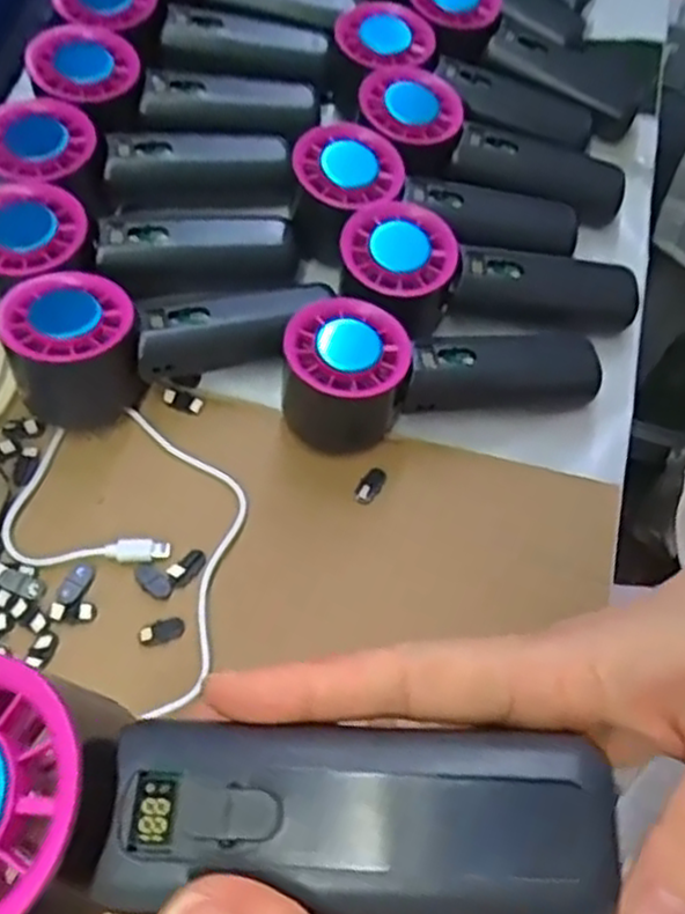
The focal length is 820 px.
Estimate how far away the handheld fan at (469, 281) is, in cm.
43.0
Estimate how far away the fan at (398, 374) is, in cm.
42.0
